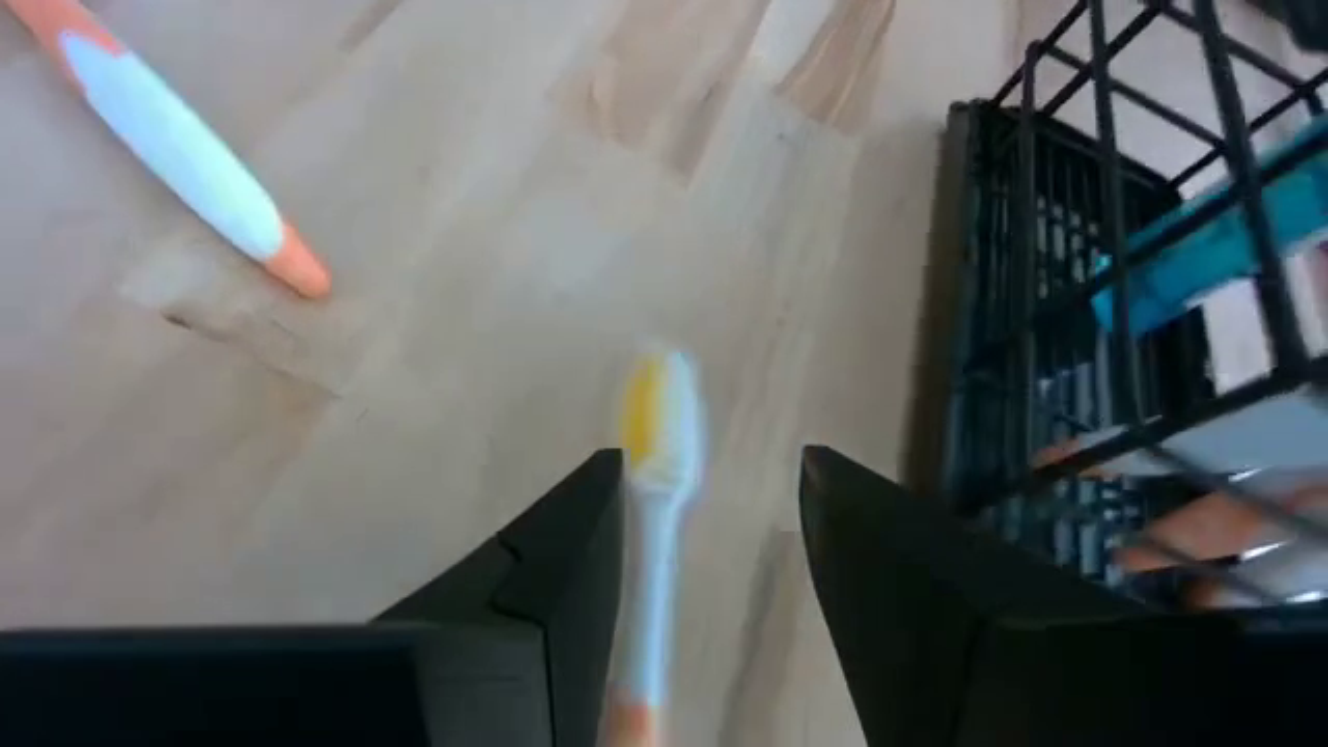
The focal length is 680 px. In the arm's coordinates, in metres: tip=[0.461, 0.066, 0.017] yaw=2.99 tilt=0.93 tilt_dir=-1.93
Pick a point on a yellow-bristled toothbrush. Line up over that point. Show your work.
Yellow-bristled toothbrush: at (660, 401)
Where the gripper would land: (677, 530)
Gap right in the picture ≈ -0.003 m
Gap up in the picture ≈ 0.027 m
Picture right, in the arm's axes = (cos(yaw), sin(yaw)) = (cos(2.99), sin(2.99)) = (-0.989, 0.151)
Picture up, in the arm's axes = (-sin(yaw), cos(yaw)) = (-0.151, -0.989)
Move = gap right · picture right + gap up · picture up = -0.003 · (-0.989, 0.151) + 0.027 · (-0.151, -0.989) = (-0.001, -0.027) m
New position = tip + move = (0.461, 0.066) + (-0.001, -0.027) = (0.460, 0.039) m
Length of the move = √((-0.001)² + (-0.027)²) = 0.027 m
Lined up before the move (within 0.02 m)? 0.027 ≥ 0.02, so no
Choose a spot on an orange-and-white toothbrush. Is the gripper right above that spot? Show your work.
Orange-and-white toothbrush: at (150, 117)
Where the gripper would land: (677, 530)
Gap right in the picture ≈ -0.108 m
Gap up in the picture ≈ 0.065 m
Picture right, in the arm's axes = (cos(yaw), sin(yaw)) = (cos(2.99), sin(2.99)) = (-0.989, 0.151)
Picture up, in the arm's axes = (-sin(yaw), cos(yaw)) = (-0.151, -0.989)
Move = gap right · picture right + gap up · picture up = -0.108 · (-0.989, 0.151) + 0.065 · (-0.151, -0.989) = (0.097, -0.081) m
New position = tip + move = (0.461, 0.066) + (0.097, -0.081) = (0.558, -0.015) m
Length of the move = √(0.097² + (-0.081)²) = 0.126 m
Lined up (within 0.02 m)? 0.126 ≥ 0.02, so no
